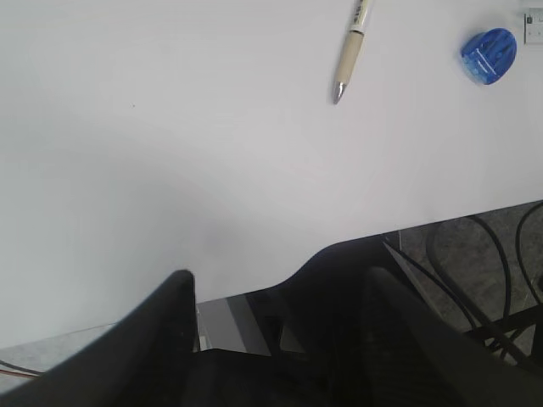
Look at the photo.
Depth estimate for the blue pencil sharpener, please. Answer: About 33.6 cm.
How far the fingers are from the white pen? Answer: Distance is 25.1 cm.
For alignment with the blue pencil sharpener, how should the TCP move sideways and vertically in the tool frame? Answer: Jog 16.9 cm right and 5.3 cm up.
